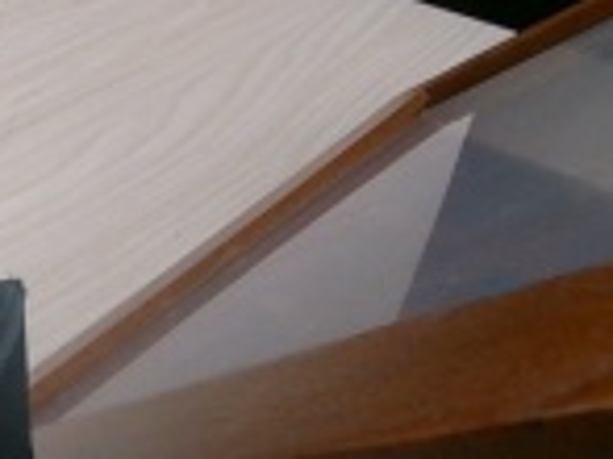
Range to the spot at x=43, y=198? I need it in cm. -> 36.0cm.
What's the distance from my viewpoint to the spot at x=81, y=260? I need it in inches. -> 13.0in.
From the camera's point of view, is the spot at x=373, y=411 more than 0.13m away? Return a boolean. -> False
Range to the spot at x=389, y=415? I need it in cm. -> 6.6cm.
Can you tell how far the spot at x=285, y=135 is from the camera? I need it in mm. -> 438mm.
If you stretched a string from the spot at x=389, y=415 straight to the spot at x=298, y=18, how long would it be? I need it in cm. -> 51.7cm.
